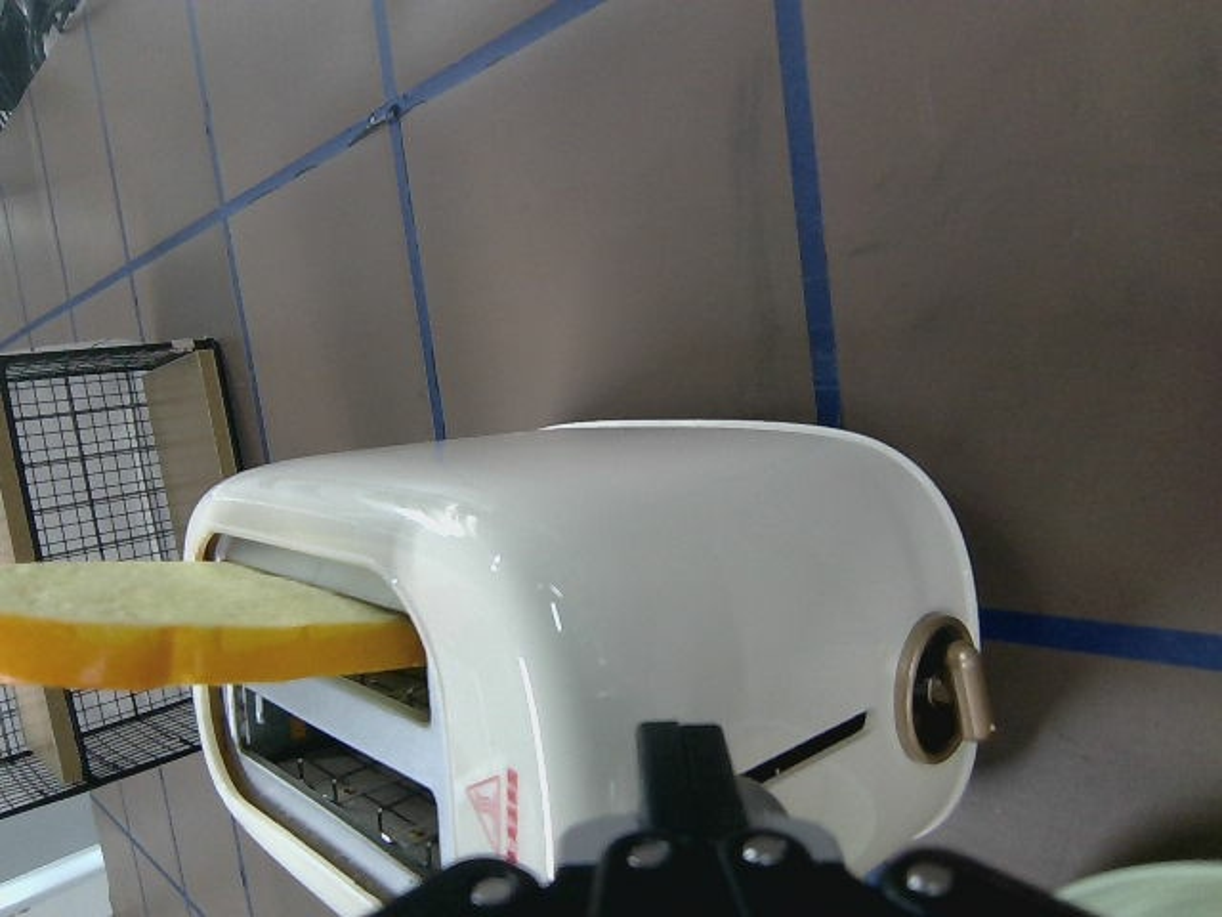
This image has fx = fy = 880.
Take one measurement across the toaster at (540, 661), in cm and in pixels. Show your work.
Real span ~ 25.9 cm
Edges: (197, 691), (977, 625)
Apparent span = sqrt((977 - 197)**2 + (691 - 625)**2) = 783 px
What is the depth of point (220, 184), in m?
0.636
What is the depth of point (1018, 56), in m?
0.239
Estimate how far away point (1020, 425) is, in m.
0.255
